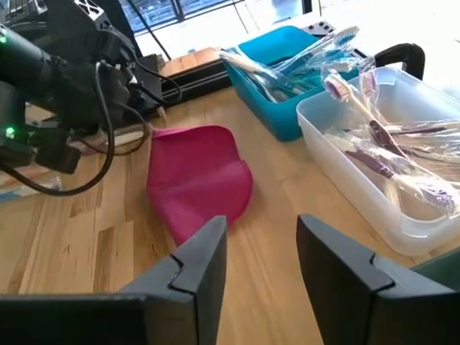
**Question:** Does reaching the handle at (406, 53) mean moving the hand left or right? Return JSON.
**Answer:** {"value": "right"}

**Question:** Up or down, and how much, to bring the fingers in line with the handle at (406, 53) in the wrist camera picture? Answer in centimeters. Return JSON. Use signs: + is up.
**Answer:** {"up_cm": 6.0}

